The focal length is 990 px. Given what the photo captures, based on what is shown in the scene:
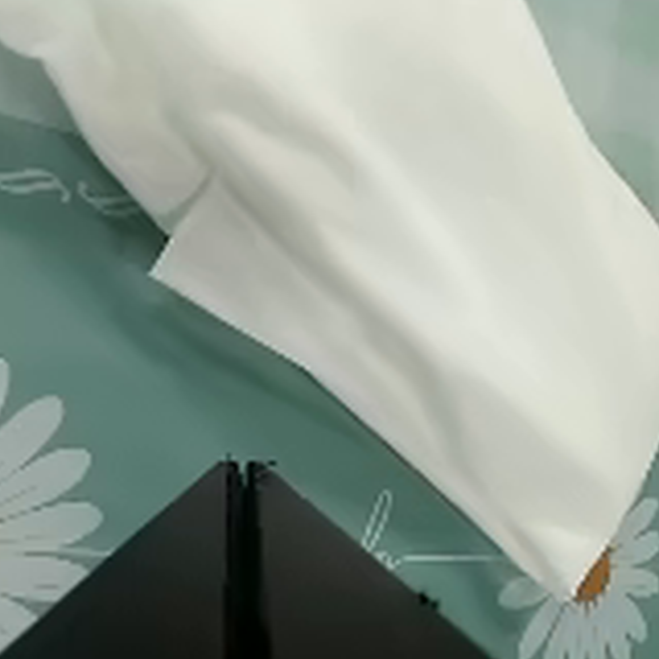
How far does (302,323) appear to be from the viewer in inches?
13.65

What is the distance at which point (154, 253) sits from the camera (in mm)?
334

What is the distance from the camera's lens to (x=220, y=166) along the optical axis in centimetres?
33.5

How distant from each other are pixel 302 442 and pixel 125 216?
4.25 inches

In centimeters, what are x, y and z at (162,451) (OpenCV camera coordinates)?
(-5.7, 4.1, 33.3)

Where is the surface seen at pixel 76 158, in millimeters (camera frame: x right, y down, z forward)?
(-82, -56, 318)

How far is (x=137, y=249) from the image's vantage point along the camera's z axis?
331 mm

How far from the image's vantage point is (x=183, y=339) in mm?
340

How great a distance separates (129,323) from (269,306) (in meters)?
0.049

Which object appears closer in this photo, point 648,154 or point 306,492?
point 306,492

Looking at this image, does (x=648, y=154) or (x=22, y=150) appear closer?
(x=22, y=150)

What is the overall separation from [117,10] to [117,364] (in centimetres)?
11.8

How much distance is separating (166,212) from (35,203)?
1.79 inches

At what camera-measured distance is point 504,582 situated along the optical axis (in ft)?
1.436

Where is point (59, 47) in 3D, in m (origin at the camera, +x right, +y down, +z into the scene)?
(-0.087, -0.091, 0.315)

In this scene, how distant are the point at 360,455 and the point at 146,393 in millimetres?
98

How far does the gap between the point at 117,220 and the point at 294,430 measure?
103mm

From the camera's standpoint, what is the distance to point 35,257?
1.008ft

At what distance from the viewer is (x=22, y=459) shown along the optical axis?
0.990ft

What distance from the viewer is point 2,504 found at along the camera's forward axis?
11.68 inches

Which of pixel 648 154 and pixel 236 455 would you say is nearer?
pixel 236 455
